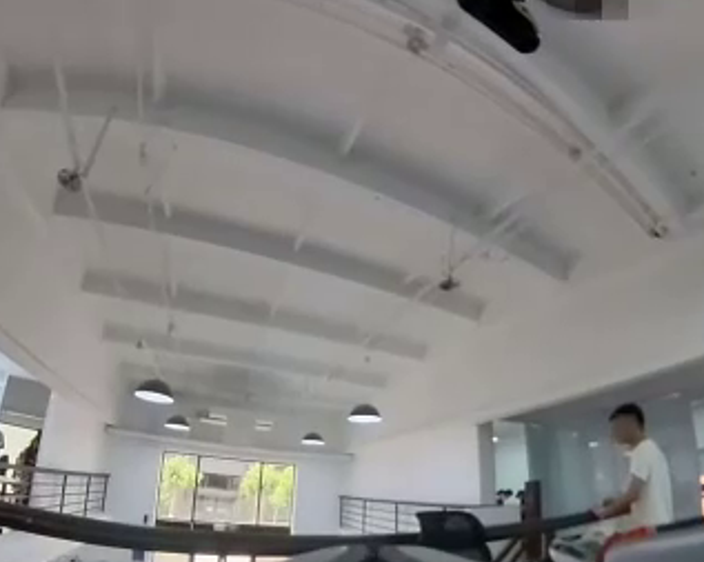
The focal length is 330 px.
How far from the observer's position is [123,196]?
331.6 cm

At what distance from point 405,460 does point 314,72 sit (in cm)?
567.7

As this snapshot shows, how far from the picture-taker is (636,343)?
311.3cm

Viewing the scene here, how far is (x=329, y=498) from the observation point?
5.67 m

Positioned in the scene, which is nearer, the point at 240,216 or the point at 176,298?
the point at 240,216

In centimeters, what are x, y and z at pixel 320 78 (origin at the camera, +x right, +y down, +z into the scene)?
(-21.9, -145.4, 236.1)

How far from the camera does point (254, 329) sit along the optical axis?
537.1cm

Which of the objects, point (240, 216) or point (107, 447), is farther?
point (107, 447)

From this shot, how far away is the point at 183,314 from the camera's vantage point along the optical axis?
4.96m

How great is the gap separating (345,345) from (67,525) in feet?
16.67

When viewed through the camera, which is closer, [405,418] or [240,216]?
[240,216]

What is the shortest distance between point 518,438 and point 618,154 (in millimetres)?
4435

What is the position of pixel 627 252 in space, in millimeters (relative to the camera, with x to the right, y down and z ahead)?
(3186, -528, 3363)

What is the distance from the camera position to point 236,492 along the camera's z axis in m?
5.43

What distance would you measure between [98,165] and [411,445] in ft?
19.47

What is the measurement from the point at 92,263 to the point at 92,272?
237 mm

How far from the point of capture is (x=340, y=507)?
574.0cm

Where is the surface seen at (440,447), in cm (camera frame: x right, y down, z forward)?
(146.8, 264.9, 482.5)

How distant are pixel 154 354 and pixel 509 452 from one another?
6.54m

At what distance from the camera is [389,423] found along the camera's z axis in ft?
19.86

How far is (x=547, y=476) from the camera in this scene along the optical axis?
170.97 inches

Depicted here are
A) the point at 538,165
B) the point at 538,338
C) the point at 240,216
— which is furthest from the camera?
the point at 538,338

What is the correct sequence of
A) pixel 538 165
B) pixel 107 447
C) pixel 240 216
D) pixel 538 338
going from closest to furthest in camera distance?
pixel 538 165 → pixel 240 216 → pixel 538 338 → pixel 107 447
